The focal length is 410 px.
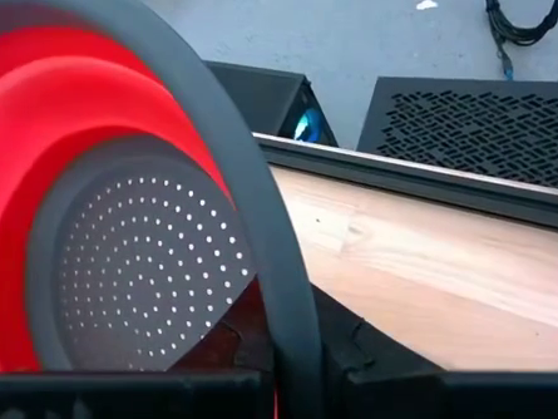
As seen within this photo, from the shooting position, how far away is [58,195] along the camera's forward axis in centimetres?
16.2

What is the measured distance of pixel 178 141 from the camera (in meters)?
0.135

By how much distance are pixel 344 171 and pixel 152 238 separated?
0.765 feet

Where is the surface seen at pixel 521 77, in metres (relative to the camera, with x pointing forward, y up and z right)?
(1.191, 0.365, 0.662)

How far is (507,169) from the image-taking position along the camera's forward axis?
586mm

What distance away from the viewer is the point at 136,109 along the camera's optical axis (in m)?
0.134

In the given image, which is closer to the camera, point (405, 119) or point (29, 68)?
point (29, 68)

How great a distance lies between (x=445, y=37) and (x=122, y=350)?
142.2 cm

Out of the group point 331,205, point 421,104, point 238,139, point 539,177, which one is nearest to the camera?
point 238,139

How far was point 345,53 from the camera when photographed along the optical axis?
1433mm

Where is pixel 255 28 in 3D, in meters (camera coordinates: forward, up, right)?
(1.633, 0.728, -0.100)

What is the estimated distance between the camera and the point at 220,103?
0.076 m

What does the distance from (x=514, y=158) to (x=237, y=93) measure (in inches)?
21.56

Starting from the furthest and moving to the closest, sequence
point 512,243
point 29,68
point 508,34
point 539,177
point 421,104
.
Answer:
point 508,34
point 421,104
point 539,177
point 512,243
point 29,68

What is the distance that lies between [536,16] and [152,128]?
4.692 feet

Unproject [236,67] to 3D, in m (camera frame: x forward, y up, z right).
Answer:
(0.933, 0.328, -0.101)

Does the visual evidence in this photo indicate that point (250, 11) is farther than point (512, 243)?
Yes

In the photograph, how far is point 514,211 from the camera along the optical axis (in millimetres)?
301

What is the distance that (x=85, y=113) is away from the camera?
13.9 cm

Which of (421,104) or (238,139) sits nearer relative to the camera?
(238,139)

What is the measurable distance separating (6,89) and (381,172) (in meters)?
0.280

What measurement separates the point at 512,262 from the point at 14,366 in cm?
31.2

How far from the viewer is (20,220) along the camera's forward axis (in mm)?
162
